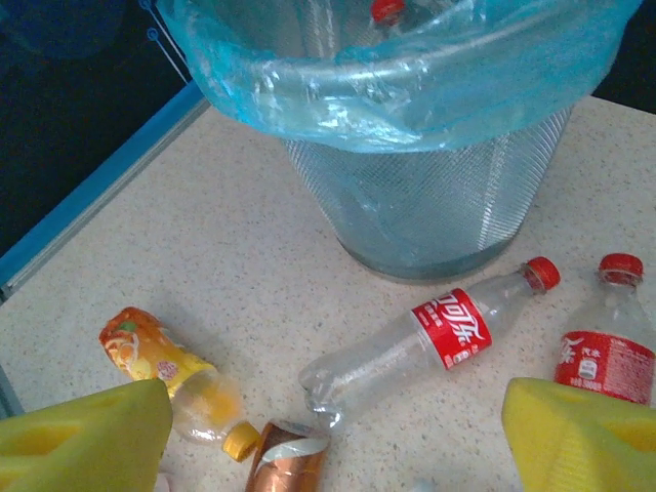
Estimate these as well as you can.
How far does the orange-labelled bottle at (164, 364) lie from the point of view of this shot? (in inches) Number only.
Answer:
15.0
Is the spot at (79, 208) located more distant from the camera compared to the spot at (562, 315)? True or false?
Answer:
true
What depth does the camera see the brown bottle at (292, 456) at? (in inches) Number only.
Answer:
12.2
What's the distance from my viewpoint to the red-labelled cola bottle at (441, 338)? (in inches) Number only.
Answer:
12.8
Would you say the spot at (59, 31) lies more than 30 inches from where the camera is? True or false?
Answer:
false
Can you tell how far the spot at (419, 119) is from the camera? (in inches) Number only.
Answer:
6.8
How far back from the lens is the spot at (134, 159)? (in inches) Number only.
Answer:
25.9
